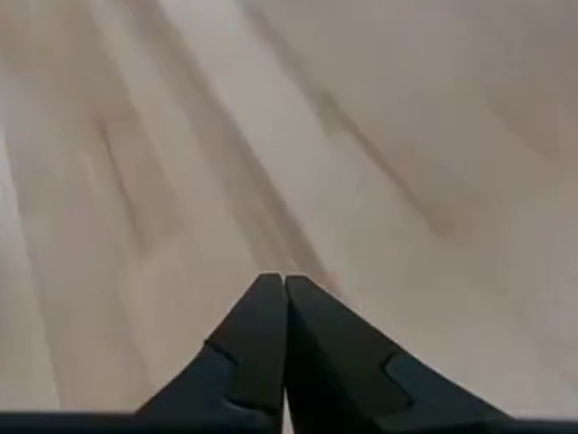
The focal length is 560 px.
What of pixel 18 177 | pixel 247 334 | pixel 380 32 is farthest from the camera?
pixel 18 177

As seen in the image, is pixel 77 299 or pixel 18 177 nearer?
pixel 77 299

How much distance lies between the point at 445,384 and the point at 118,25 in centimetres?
37.2

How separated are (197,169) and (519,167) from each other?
153mm

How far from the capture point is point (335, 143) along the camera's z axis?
0.268 meters

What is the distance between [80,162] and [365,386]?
0.301m

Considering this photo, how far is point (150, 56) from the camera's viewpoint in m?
0.350

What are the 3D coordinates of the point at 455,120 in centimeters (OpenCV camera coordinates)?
(7.2, -4.2, 25.0)

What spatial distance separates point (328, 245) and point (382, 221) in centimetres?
2.5

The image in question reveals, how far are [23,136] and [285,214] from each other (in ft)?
0.693

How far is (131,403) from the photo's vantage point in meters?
0.248

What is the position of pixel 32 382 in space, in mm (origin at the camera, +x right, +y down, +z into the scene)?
(-129, 83, 272)

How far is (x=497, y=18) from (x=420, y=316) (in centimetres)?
14.5

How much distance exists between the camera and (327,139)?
0.270 metres

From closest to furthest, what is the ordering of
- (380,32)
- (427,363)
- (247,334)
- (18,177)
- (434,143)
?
(247,334) → (427,363) → (434,143) → (380,32) → (18,177)

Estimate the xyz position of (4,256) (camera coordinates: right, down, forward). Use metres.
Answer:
(-0.169, 0.023, 0.318)

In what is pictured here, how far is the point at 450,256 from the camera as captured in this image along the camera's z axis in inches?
8.87

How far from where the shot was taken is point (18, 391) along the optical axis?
0.272 meters

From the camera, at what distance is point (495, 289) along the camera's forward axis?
0.214m

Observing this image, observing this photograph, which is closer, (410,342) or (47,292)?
(410,342)

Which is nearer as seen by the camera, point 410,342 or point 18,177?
point 410,342

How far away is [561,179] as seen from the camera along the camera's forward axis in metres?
0.223

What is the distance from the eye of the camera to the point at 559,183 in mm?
222
